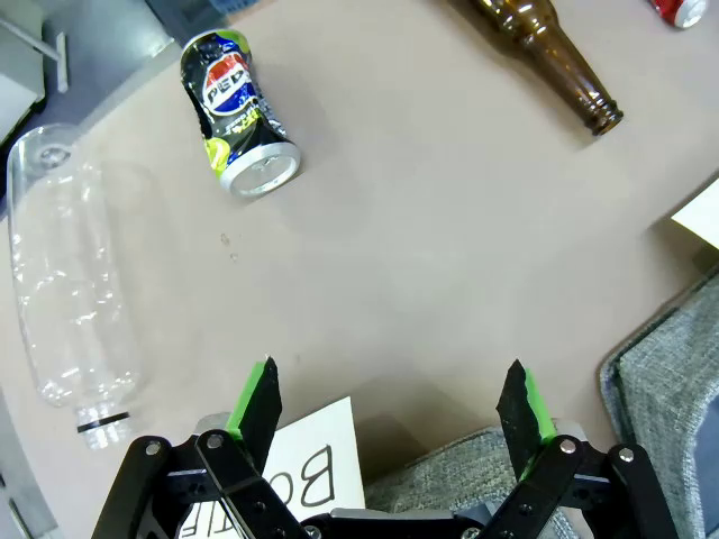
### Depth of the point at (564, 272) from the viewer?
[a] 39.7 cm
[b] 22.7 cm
[b] 22.7 cm

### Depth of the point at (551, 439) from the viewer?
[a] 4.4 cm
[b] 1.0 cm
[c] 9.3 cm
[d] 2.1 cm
[c] 9.3 cm

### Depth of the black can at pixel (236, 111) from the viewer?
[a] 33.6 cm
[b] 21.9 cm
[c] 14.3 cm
[b] 21.9 cm

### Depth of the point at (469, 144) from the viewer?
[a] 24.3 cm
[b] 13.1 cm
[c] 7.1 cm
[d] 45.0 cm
[a] 24.3 cm

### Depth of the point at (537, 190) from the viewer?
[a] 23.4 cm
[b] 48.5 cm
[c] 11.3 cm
[a] 23.4 cm

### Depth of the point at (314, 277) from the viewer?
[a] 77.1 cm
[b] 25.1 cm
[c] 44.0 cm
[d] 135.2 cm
[b] 25.1 cm

